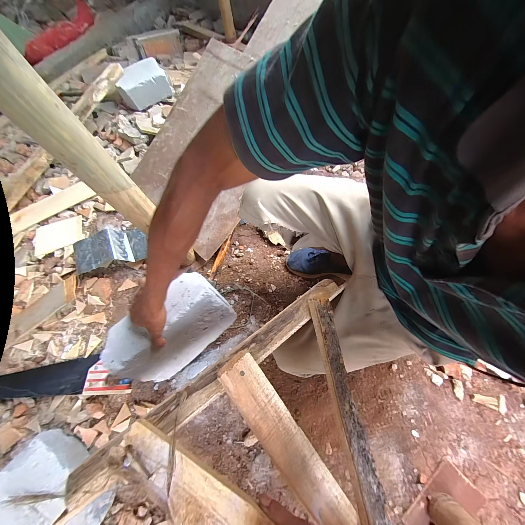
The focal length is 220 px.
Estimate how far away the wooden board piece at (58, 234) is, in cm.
82.5
